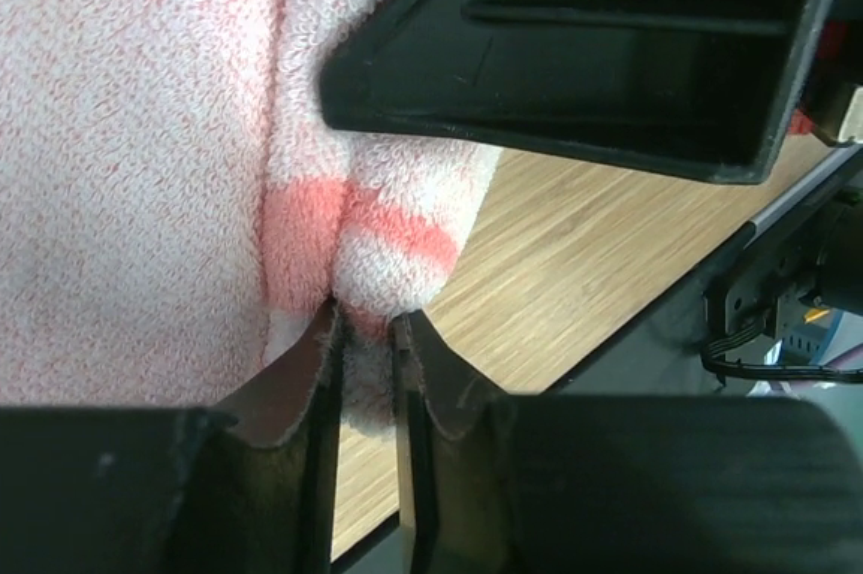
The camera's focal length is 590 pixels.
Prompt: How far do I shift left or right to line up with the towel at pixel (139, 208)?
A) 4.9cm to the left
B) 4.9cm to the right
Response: A) 4.9cm to the left

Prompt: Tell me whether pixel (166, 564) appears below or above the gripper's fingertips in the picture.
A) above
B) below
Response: B) below

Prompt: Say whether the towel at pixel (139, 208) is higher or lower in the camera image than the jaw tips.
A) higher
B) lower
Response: A) higher

